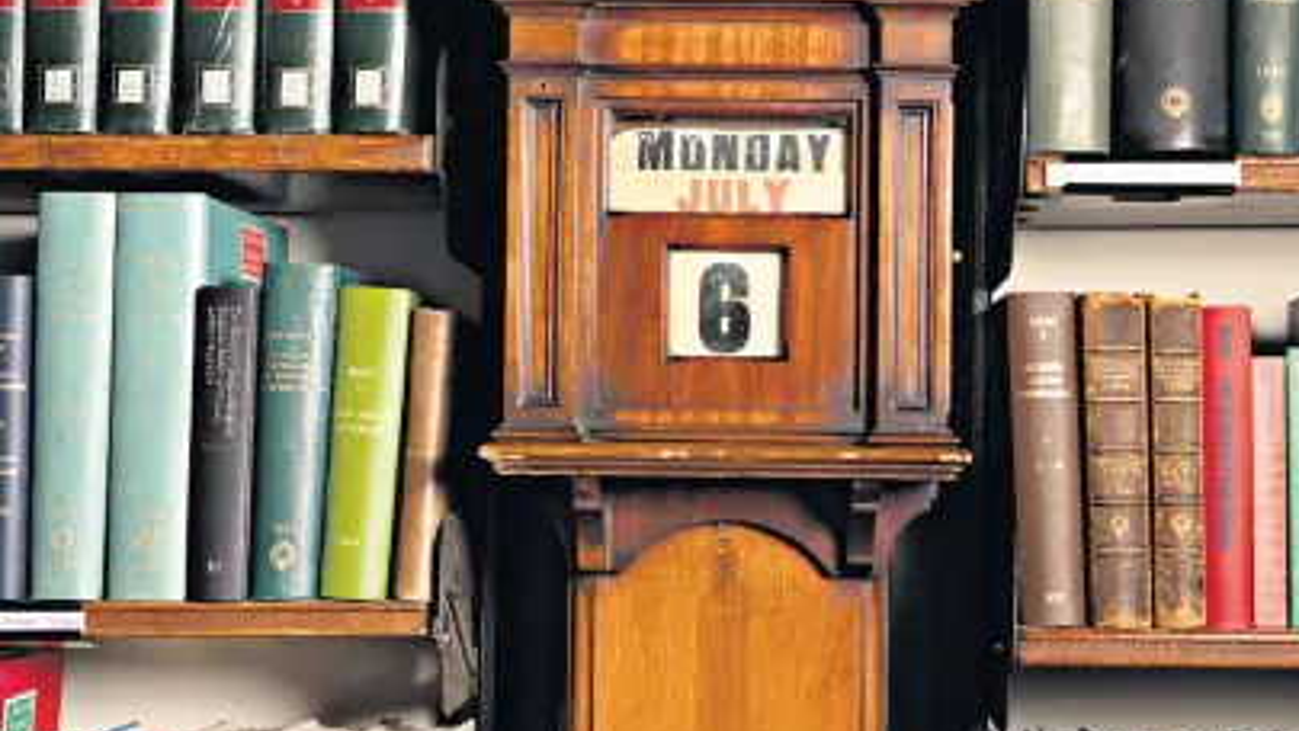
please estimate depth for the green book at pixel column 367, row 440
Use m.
approximately 2.07 m
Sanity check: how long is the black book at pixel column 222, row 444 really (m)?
approximately 0.22 m
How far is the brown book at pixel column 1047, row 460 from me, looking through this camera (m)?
approximately 2.05 m
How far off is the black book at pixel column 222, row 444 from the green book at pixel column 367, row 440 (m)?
approximately 0.10 m
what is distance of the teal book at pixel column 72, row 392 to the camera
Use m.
approximately 2.05 m
